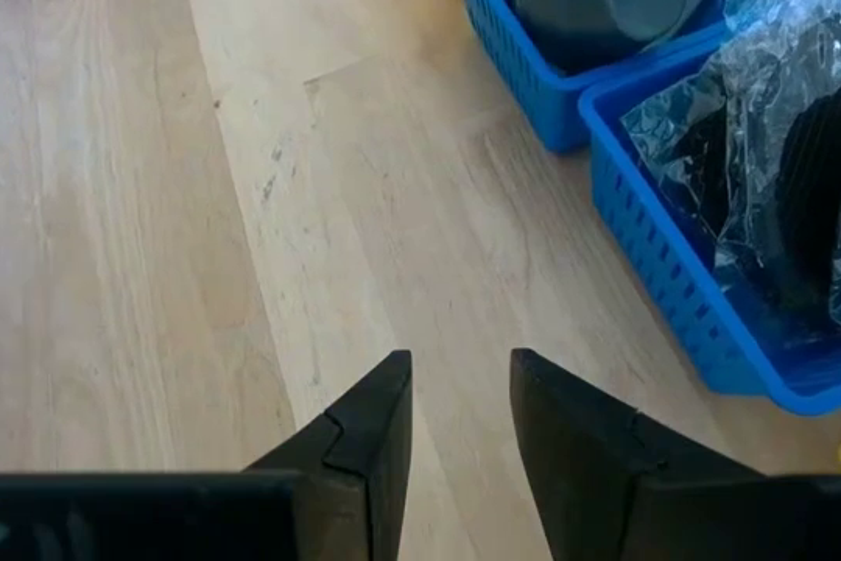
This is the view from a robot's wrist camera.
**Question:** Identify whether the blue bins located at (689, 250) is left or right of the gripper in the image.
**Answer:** The answer is right.

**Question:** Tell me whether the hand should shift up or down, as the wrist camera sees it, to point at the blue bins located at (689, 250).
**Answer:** Go up.

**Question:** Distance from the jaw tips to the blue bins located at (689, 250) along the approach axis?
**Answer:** 0.038 metres forward.

